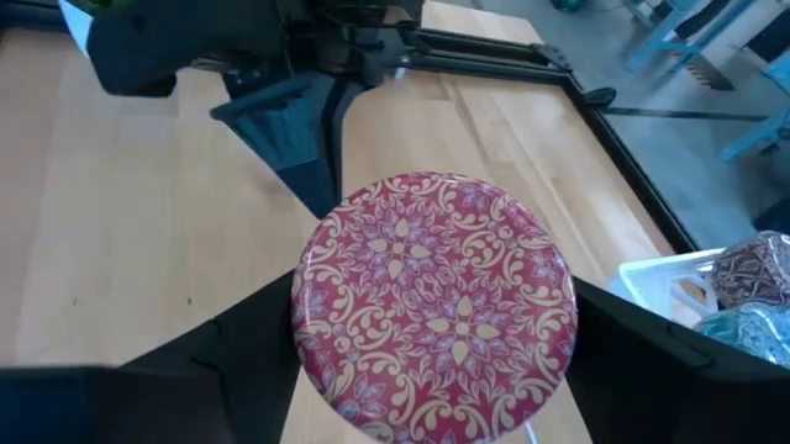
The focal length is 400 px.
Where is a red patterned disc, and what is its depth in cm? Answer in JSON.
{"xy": [435, 301], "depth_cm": 8.4}
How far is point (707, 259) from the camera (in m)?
0.268
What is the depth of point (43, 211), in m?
0.293
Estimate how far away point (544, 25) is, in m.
2.917
